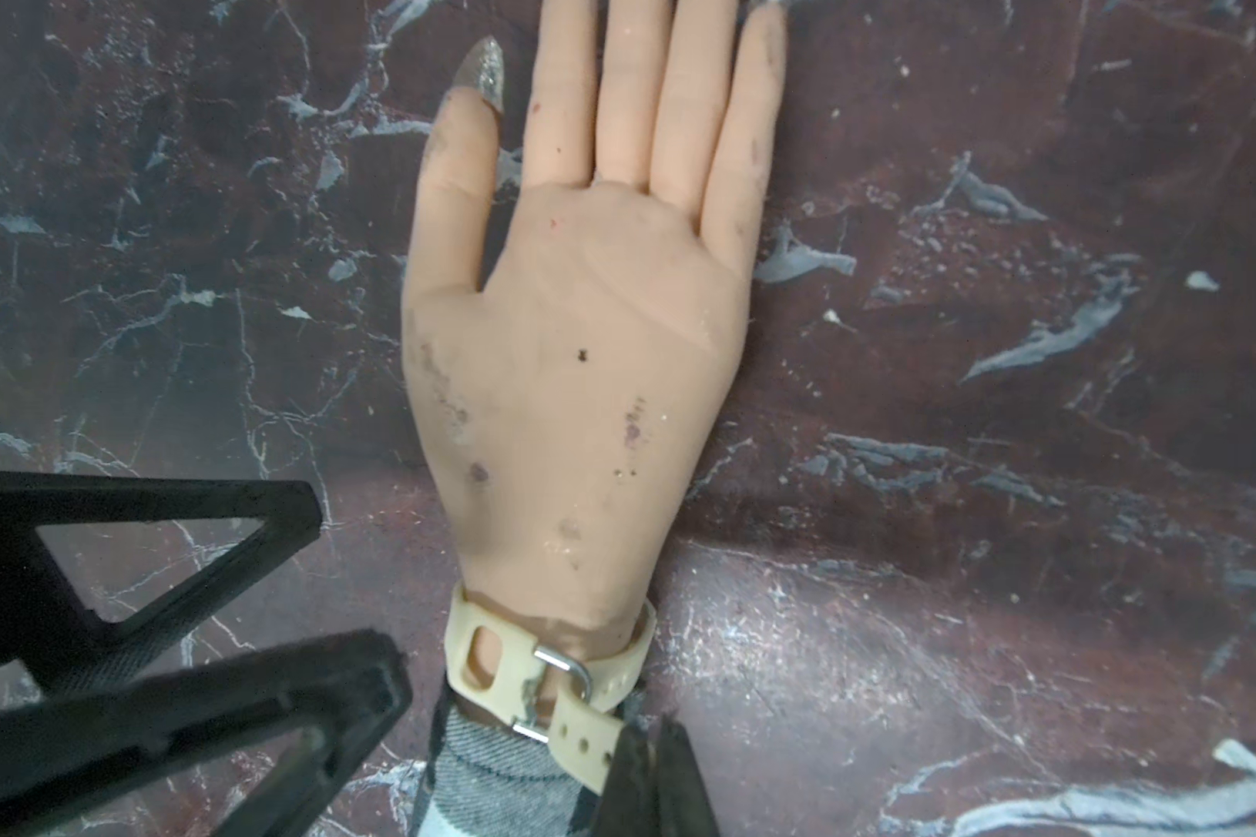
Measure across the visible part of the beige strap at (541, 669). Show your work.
True span: about 4.7 cm
Opposite edges: (445, 638), (624, 697)
Apparent span = sqrt((624 - 445)^2 + (697 - 638)^2) = 188 px
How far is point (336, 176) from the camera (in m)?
0.18
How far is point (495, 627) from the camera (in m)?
0.12
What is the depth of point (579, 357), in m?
0.12
